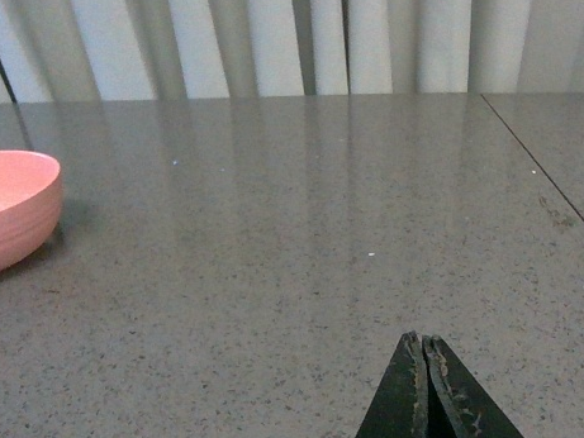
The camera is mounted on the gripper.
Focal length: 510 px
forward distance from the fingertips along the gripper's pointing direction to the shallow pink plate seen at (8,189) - 28.4 centimeters
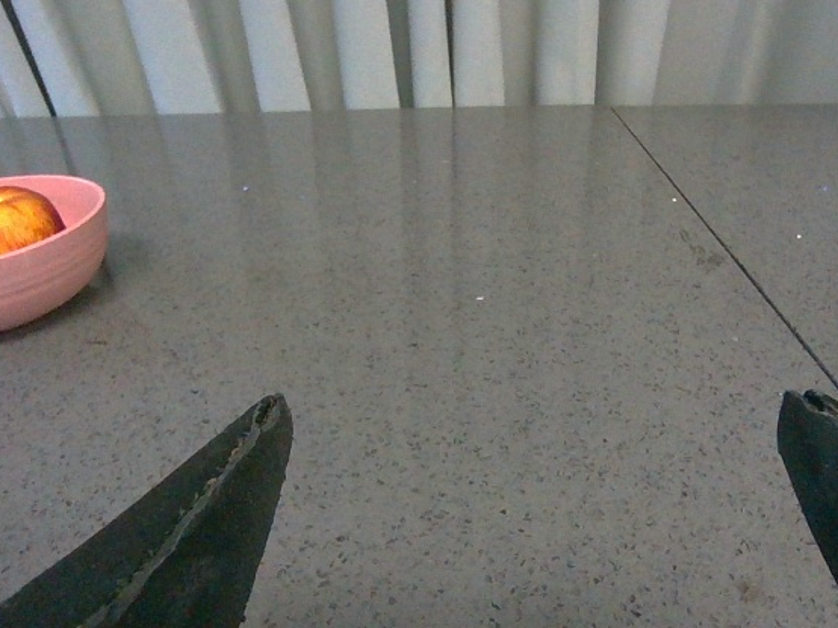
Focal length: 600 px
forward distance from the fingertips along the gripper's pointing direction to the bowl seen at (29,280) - 18.4 centimeters
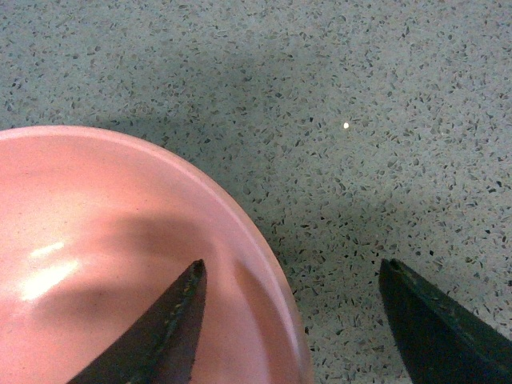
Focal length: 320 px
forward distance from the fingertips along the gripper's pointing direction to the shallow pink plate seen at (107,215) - 2.6 centimeters
